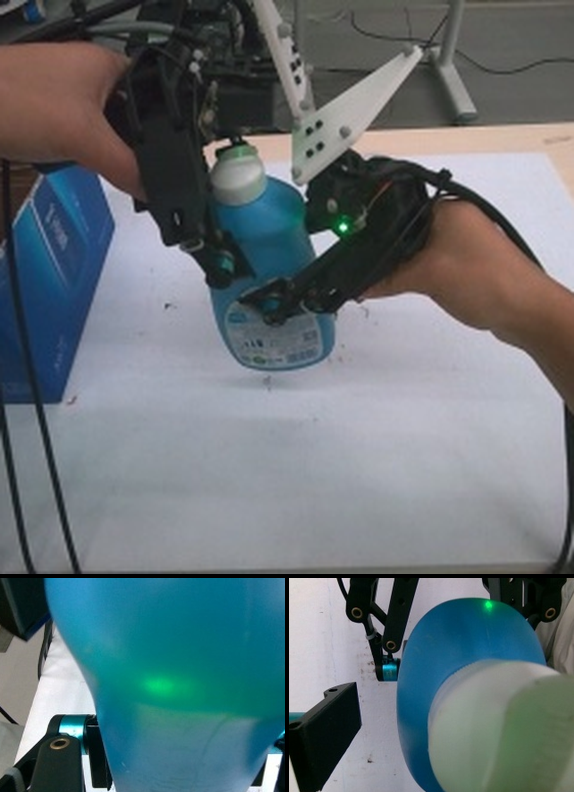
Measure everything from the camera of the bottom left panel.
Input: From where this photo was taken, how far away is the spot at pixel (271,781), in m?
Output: 0.224 meters
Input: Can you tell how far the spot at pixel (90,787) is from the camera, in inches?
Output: 8.9 inches
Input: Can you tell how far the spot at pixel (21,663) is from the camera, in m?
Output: 1.219 meters
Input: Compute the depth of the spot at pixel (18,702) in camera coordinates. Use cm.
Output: 107.7 centimeters
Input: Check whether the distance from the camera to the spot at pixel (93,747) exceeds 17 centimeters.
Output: no
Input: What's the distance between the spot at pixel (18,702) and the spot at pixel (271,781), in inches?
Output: 44.2 inches
